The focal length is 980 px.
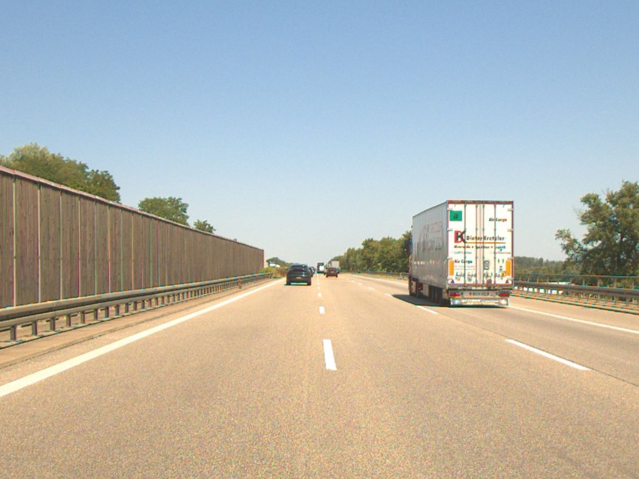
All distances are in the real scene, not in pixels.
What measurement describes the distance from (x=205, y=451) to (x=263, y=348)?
9936 millimetres

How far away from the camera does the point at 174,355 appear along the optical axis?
16.5 meters

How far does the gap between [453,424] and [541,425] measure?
834 mm

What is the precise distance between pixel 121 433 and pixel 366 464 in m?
2.60

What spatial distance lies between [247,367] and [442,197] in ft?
77.4

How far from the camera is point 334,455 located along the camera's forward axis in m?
7.88

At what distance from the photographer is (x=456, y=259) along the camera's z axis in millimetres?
36685

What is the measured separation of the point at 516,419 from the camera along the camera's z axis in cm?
968

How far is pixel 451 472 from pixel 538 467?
679 mm

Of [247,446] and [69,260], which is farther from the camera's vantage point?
[69,260]

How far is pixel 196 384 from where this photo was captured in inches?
491

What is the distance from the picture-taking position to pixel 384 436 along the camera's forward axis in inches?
343

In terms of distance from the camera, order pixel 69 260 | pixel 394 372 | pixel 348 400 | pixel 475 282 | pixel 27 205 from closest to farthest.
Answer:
pixel 348 400
pixel 394 372
pixel 27 205
pixel 69 260
pixel 475 282

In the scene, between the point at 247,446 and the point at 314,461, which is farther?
the point at 247,446

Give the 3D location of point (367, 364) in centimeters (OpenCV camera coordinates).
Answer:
(75, 184, 1517)

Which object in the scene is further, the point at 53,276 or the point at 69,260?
the point at 69,260

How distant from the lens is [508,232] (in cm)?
3665

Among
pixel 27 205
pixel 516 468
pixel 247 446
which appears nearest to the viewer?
pixel 516 468

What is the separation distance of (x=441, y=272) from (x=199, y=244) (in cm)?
2005

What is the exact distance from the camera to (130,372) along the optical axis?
1406 centimetres

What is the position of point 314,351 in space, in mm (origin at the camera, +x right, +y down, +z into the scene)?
(-79, 1875, 17217)

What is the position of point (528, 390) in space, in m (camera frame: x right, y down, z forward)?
(2.54, 1.75, 11.82)

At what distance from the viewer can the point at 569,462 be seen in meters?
7.53
